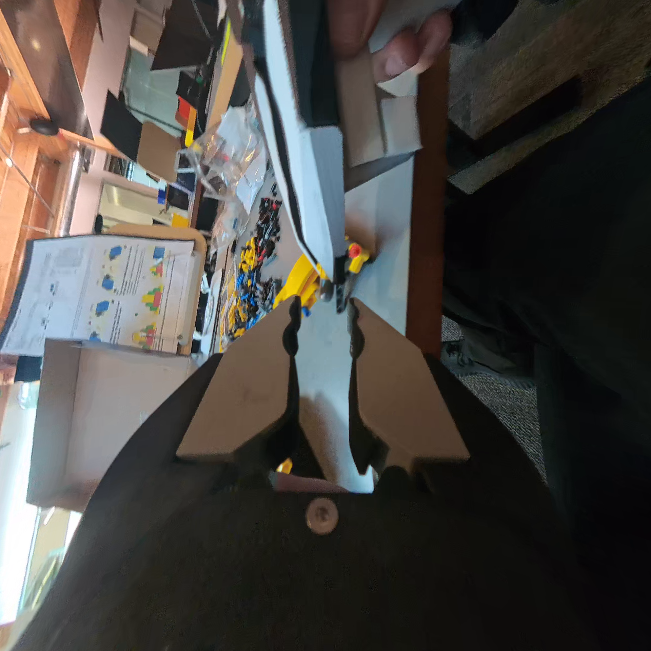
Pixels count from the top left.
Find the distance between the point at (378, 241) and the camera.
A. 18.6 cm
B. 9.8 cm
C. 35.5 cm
A
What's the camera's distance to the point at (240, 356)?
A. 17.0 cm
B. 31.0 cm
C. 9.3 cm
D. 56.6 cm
C
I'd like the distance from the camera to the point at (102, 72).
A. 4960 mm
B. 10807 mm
A
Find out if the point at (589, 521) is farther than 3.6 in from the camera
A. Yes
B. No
A
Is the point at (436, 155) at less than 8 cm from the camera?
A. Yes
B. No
B
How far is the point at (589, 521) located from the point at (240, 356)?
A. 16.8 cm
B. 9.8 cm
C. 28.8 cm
C
